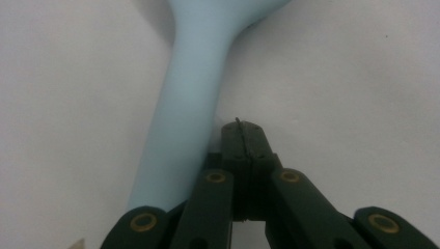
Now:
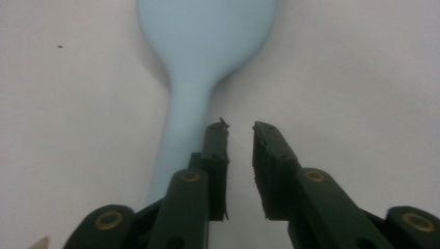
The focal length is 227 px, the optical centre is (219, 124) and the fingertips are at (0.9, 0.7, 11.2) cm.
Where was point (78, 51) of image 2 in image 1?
out of view
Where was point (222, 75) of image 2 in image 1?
[244, 24]
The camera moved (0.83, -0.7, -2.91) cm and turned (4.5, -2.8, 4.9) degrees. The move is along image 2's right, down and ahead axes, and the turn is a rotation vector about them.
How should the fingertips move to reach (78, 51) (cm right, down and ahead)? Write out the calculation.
In image 1: out of view, so can't triangulate
Estimated depth ≈ 14.7 cm
Right of the camera ≈ -9.3 cm
Down from the camera ≈ -4.8 cm
Offset = (right, down, depth) − fingertips = (-9.3, -4.8, 14.7) − (0.9, 0.7, 11.2) = (-10.2, -5.5, 3.5) cm
Would the fingertips close on that exact spot? no
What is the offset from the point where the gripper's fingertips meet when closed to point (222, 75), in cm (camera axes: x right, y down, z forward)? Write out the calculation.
In image 1: (244, 24)
Lens distortion: small
With the camera's turn undone = (244, 24) rotated by (-4.5, 2.8, -4.9) degrees = (247, 42)
Shift in y = 42 − 75 = -33 px
Pixels from centre = 42 − 124 = -82 px
Depth = (focal length × move down − pixels from centre × move ahead) ÷ shift = (227 × (-0.7) − (-82) × (-2.91)) ÷ (-33) = (-158.9 − 238.62) ÷ (-33) = -397.52 ÷ (-33) = 12.0 cm
Right of the camera = (x − centre x) × depth ÷ focal length = (222 − 219) × 12.0 ÷ 227 = 0.2 cm
Down from the camera = (y − centre y) × depth ÷ focal length = (75 − 124) × 12.0 ÷ 227 = -2.6 cm
Offset = (right, down, depth) − fingertips = (0.2, -2.6, 12.0) − (0.9, 0.7, 11.2) = (-0.7, -3.3, 0.8) cm
Would the fingertips close on that exact spot? no
